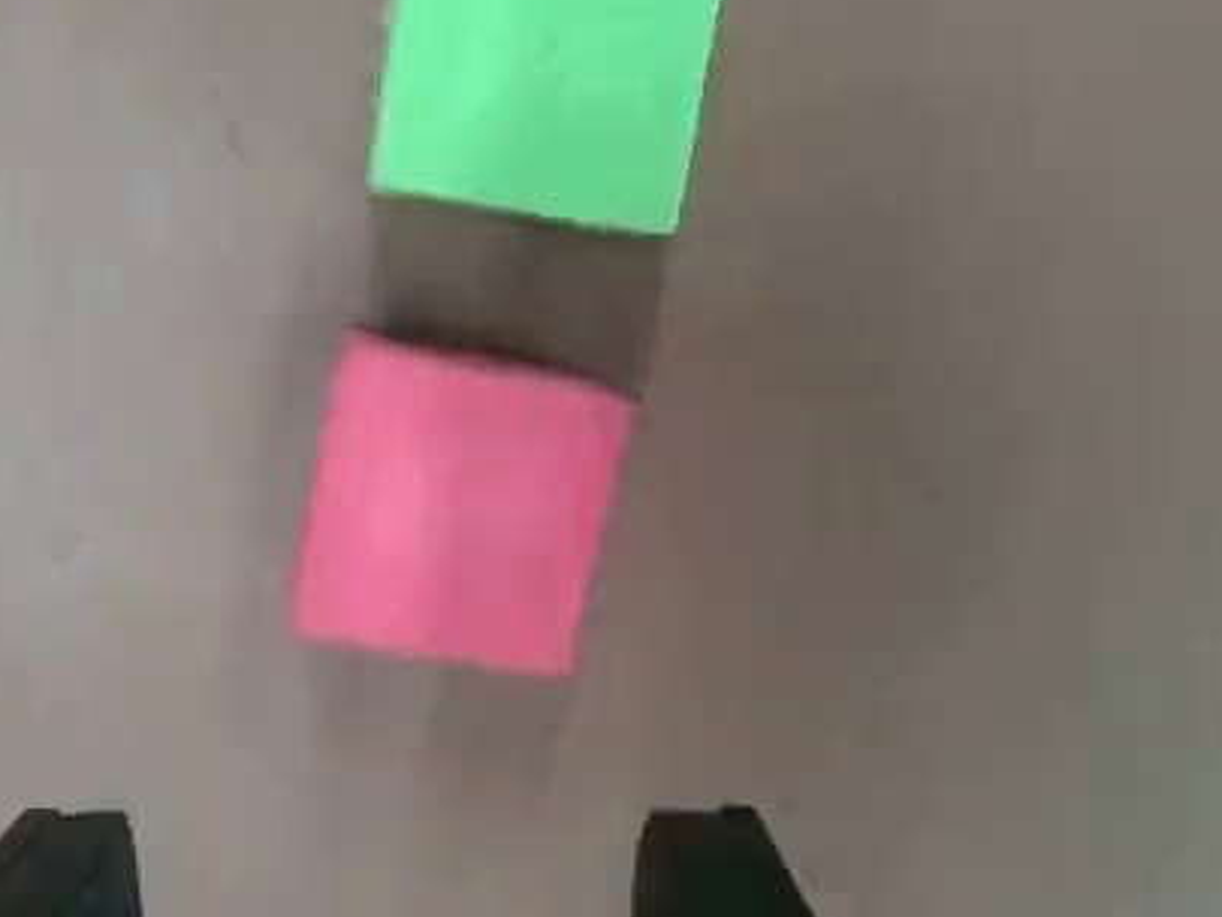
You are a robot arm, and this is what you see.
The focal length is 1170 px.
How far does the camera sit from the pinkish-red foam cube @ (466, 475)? around 23.2 cm
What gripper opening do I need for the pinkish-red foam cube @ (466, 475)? around 5.8 cm
